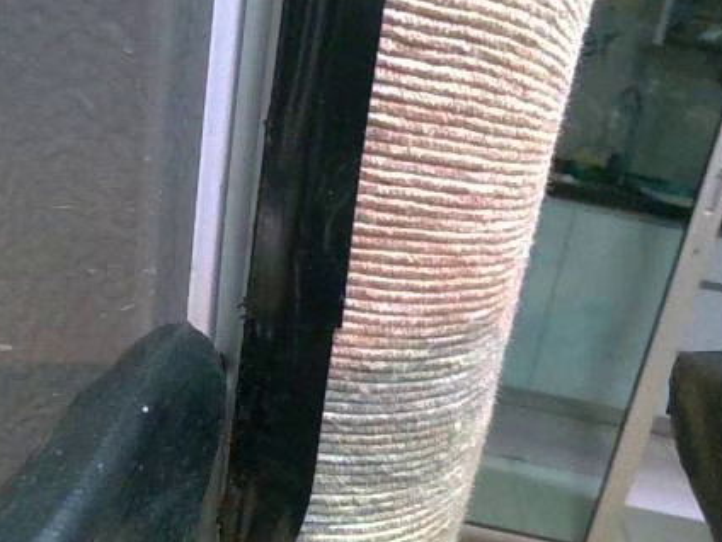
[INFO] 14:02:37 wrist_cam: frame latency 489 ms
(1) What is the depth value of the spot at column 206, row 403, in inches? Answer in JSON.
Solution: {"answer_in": 3.6}
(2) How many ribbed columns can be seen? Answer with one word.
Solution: One
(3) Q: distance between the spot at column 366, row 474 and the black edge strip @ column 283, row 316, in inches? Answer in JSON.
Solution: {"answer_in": 1.1}
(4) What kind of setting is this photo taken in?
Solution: It looks like an indoor space beside glass panels, with pale cabinets and a counter in the background.
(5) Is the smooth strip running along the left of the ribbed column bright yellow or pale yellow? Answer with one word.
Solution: Black
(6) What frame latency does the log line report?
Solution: 489 ms
